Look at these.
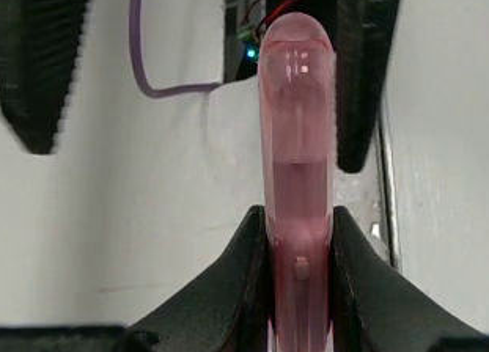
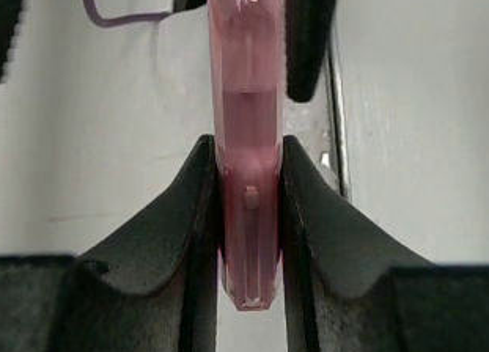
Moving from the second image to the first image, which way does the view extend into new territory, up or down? up
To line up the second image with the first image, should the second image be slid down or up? down
